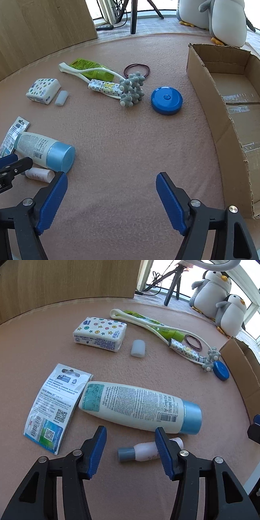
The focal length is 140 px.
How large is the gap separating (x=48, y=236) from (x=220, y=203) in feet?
0.788

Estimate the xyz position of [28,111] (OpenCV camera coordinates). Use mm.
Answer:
(-229, -45, 262)

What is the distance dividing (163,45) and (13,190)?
457 millimetres

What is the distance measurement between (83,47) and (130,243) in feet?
1.511

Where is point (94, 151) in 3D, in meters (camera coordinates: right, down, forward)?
(-0.050, 0.031, 0.195)

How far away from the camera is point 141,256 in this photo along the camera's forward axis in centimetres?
12.0

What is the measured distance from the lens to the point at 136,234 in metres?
0.136

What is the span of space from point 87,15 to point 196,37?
1.066ft

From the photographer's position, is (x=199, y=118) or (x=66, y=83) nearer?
(x=199, y=118)

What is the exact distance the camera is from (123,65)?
279 millimetres

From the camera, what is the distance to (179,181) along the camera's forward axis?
162 millimetres

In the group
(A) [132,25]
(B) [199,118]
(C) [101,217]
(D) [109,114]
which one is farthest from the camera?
(A) [132,25]

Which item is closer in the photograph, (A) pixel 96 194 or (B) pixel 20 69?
(A) pixel 96 194

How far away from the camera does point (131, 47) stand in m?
0.312

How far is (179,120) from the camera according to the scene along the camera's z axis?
0.202 m

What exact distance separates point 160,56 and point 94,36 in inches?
9.30

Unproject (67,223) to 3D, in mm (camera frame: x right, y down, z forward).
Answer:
(-80, 126, 148)

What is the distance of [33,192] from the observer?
0.172 meters

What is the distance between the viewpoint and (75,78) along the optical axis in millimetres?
284

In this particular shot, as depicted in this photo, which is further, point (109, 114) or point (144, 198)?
point (109, 114)

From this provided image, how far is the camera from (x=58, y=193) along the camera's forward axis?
8.4cm

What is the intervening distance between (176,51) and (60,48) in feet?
1.191

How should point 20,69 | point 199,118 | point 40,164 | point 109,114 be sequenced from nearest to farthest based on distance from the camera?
point 40,164 < point 199,118 < point 109,114 < point 20,69
